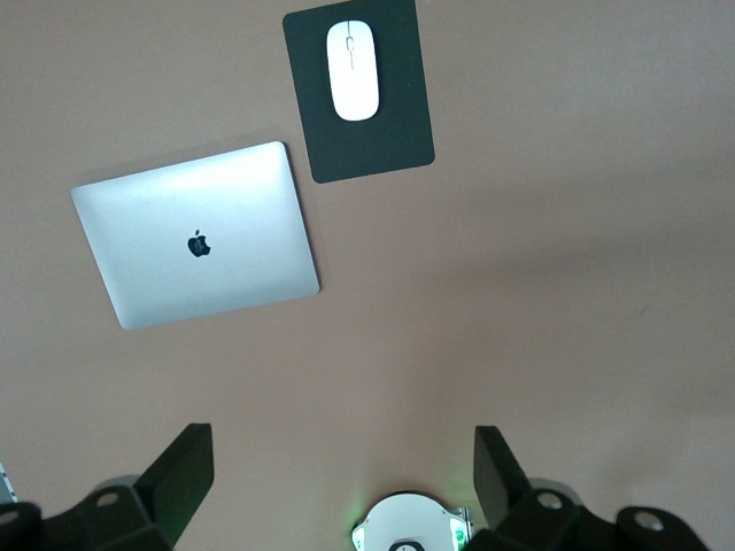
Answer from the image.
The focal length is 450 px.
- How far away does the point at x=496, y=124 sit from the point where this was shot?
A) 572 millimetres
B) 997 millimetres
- A) 572 millimetres
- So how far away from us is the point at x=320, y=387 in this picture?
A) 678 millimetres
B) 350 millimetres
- A) 678 millimetres
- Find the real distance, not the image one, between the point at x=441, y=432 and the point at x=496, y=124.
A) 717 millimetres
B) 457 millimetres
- B) 457 millimetres
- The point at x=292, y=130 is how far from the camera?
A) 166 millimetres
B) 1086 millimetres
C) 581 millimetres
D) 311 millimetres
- C) 581 millimetres
